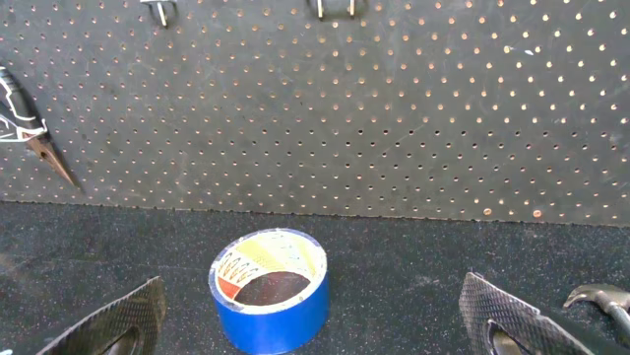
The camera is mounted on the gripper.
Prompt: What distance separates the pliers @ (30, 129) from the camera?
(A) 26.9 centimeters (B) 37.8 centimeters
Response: B

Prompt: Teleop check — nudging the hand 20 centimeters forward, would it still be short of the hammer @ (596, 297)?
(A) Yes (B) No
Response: B

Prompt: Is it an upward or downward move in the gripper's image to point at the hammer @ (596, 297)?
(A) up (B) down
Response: B

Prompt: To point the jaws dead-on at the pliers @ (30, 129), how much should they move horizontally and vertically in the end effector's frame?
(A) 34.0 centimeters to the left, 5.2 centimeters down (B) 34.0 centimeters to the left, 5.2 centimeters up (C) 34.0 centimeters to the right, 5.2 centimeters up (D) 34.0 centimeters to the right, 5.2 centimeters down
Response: A

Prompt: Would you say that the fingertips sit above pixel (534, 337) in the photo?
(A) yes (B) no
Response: A

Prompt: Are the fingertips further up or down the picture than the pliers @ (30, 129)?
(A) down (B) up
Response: A

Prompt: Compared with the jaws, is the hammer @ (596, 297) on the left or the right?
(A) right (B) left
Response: A

